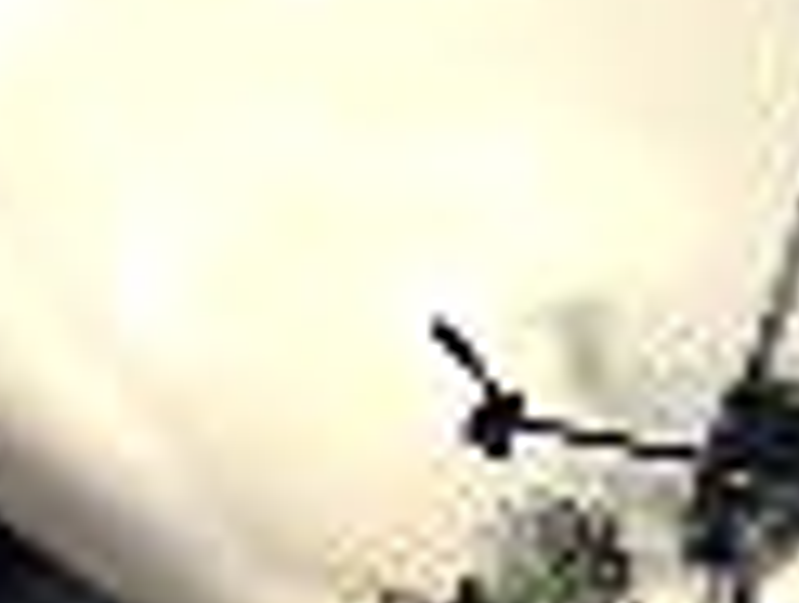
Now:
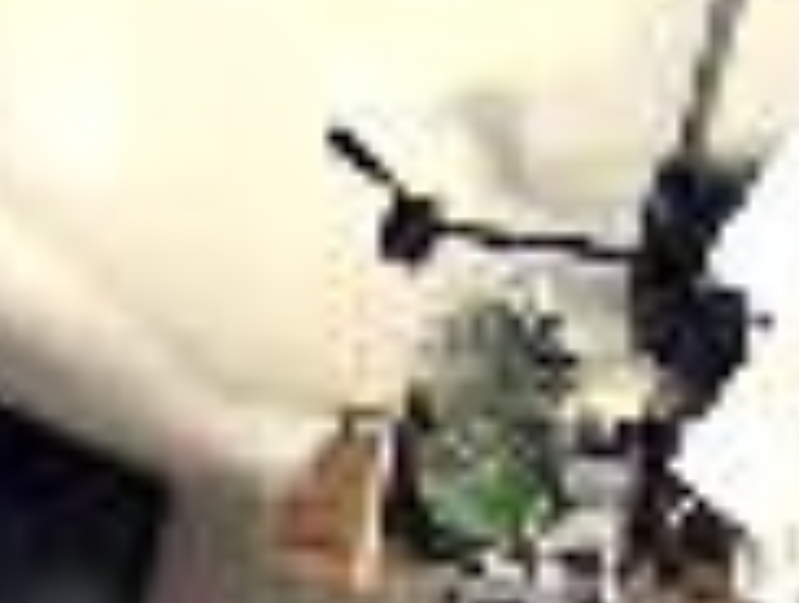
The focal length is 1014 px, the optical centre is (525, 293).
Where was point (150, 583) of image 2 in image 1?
out of view
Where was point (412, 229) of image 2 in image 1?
[499, 421]
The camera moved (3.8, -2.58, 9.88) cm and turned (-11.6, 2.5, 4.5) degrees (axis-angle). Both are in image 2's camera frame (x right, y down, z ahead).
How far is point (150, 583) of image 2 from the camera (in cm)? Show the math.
Match in image 1: out of view, so can't triangulate
Depth ≈ 626.2 cm
